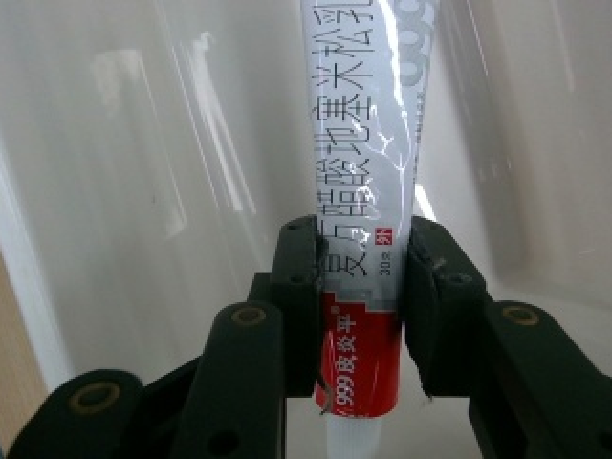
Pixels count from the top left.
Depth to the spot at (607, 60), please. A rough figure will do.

Approx. 20 cm

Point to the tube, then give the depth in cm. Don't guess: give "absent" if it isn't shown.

(362, 238), 9 cm

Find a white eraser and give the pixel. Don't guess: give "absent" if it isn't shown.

absent

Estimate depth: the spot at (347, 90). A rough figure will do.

Approx. 8 cm

